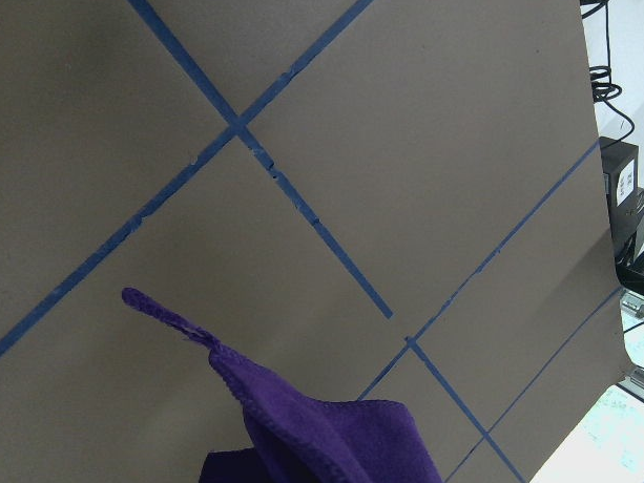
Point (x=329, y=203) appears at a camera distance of 19 in.
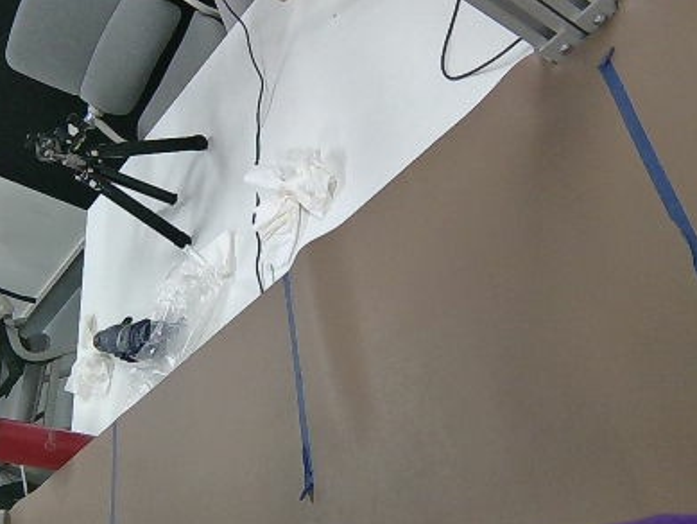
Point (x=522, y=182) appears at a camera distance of 26 in.
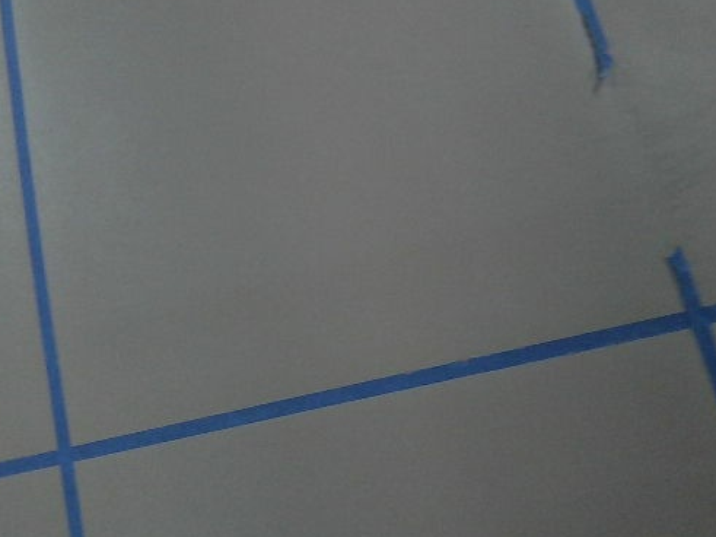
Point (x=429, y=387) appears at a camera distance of 16 in.
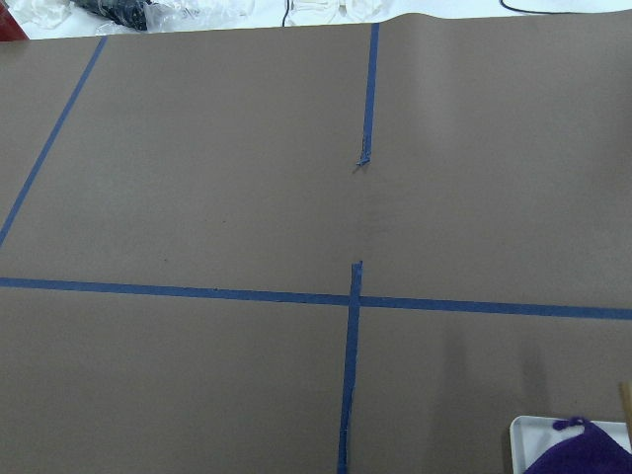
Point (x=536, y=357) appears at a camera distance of 15 in.
